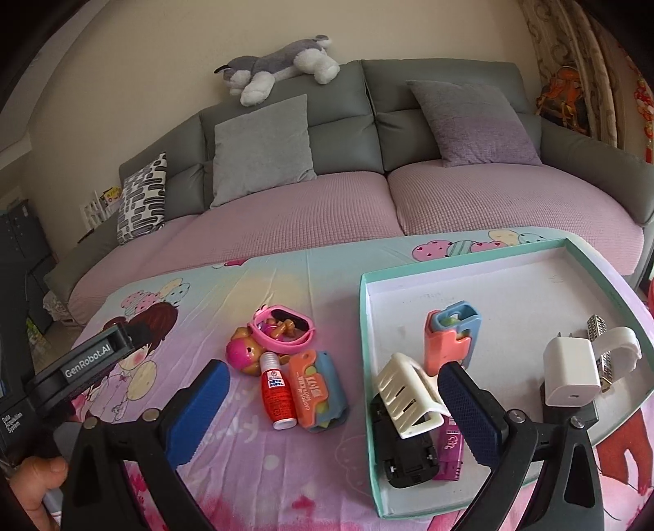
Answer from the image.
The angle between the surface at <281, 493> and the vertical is 90 deg.
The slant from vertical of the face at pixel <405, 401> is 41 deg.
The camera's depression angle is 33 deg.
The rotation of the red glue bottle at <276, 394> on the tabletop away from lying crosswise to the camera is 76 deg.
